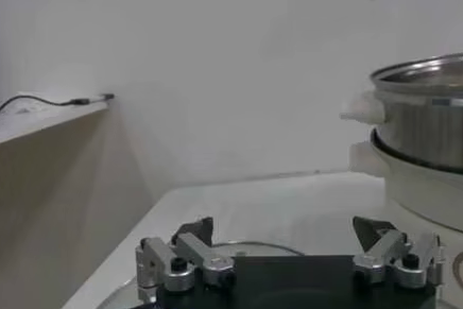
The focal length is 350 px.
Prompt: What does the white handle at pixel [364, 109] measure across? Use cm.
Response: 4.1 cm

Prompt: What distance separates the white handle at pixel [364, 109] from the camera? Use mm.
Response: 355 mm

